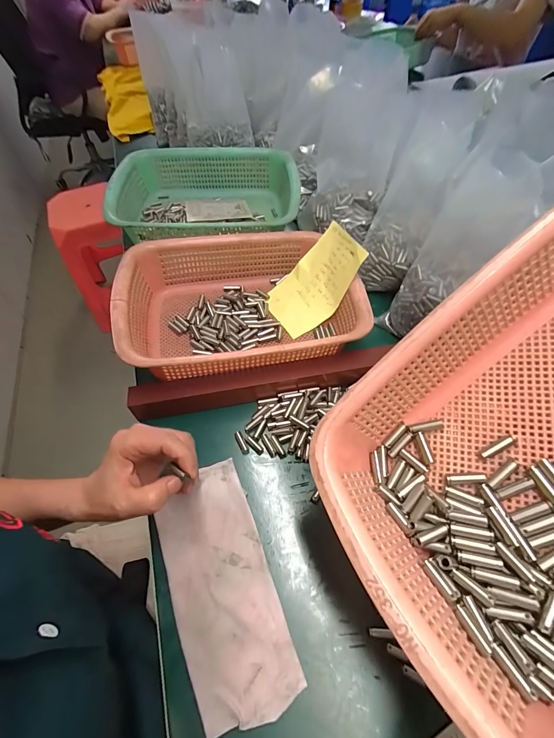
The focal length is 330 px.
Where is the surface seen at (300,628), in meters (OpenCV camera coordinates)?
(0.019, 0.218, 0.274)

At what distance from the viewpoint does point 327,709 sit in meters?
0.246

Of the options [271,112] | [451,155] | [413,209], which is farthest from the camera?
[271,112]

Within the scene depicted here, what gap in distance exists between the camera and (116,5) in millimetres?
1235

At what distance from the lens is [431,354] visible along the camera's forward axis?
0.235m

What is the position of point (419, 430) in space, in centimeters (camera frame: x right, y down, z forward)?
(11.4, 4.9, 26.1)

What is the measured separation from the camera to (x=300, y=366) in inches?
15.21

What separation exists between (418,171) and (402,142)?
0.171 ft

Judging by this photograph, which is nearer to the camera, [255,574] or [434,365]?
[434,365]

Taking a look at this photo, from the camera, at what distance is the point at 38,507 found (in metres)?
0.273

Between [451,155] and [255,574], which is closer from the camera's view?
[255,574]

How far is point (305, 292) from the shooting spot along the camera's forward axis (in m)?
0.478

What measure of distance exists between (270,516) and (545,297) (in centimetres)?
29.6

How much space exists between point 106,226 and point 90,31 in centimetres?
80.1

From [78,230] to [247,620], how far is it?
1295mm

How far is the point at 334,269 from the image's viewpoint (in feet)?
1.497

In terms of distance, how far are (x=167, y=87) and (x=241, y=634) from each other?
94.0cm

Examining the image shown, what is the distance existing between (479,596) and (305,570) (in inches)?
5.73

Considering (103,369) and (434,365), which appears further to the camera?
(103,369)

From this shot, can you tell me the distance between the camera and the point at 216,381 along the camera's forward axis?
36.6 centimetres

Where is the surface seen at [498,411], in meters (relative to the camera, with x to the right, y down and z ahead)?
(0.165, 0.032, 0.245)

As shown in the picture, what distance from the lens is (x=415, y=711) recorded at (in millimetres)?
243

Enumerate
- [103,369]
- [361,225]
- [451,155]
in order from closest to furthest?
[451,155] < [361,225] < [103,369]
